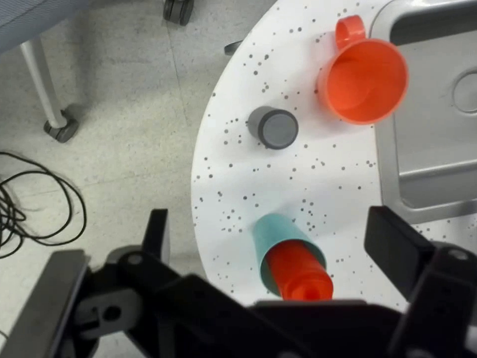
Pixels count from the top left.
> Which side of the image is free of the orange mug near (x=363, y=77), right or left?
left
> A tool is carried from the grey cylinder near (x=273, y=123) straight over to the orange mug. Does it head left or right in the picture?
right
